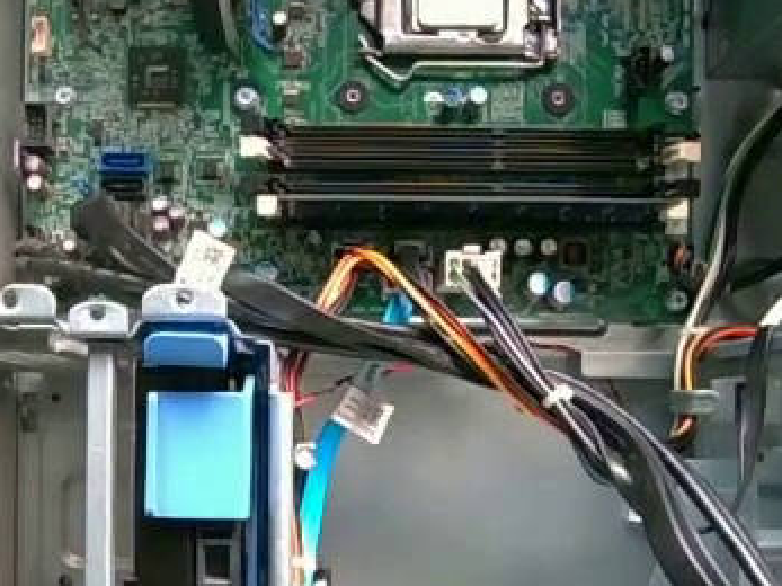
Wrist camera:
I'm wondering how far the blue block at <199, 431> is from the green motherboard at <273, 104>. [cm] Best guess: 18.2 cm.
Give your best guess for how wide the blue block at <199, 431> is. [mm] Looks like 22 mm.
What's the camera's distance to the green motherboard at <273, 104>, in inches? Maybe 12.7 in.
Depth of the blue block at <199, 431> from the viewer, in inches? About 7.2 in from the camera.
